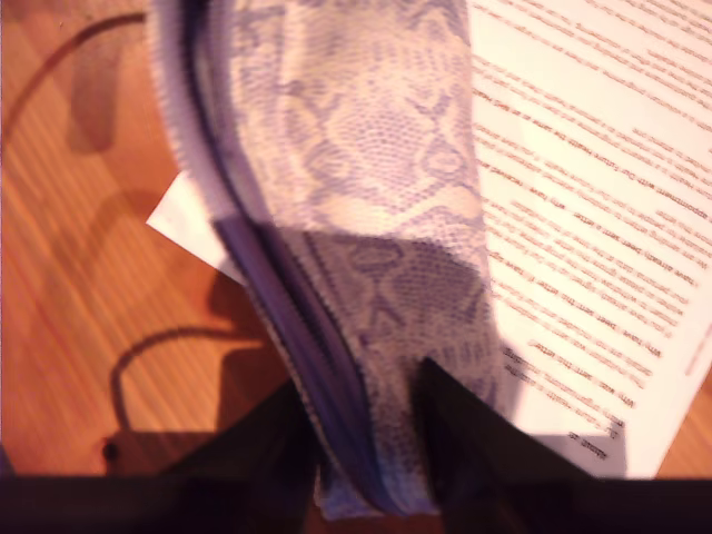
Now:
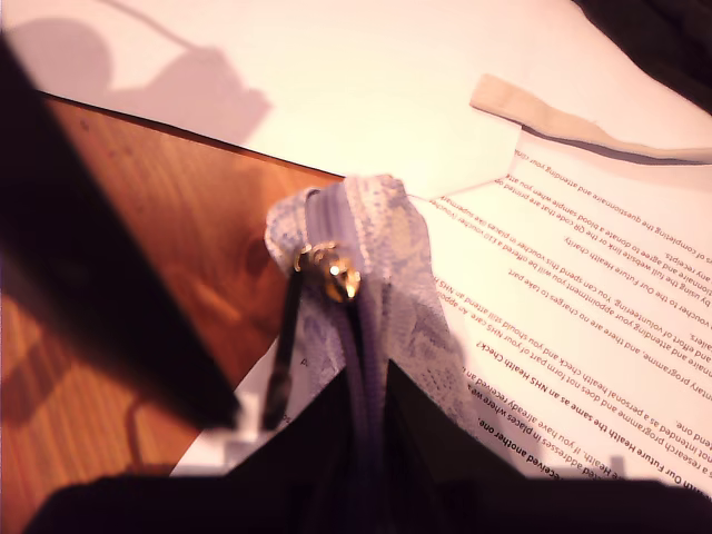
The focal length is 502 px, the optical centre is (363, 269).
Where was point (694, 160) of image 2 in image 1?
out of view
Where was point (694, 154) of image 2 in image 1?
out of view
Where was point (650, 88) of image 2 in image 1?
out of view
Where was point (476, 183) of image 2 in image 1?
out of view
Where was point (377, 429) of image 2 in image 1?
on the gripper
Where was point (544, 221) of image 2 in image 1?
out of view
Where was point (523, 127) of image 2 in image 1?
out of view
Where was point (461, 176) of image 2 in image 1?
out of view
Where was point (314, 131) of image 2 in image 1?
out of view
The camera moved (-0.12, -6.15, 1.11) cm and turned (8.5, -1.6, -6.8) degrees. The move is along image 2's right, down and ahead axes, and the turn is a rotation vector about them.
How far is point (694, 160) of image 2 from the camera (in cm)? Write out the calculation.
Match in image 1: out of view, so can't triangulate
Depth ≈ 22.2 cm
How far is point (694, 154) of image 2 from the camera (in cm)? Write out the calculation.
Match in image 1: out of view, so can't triangulate
Depth ≈ 22.3 cm
